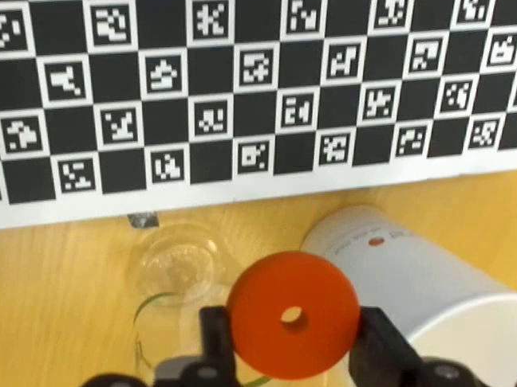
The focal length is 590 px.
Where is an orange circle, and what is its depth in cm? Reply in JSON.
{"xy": [289, 347], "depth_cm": 16.4}
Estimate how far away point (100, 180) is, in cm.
25.2
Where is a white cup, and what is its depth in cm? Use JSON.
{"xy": [483, 326], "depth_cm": 26.9}
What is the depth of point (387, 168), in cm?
28.2
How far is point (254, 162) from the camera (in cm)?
26.5
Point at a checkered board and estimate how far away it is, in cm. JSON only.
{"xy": [122, 92], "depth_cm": 23.7}
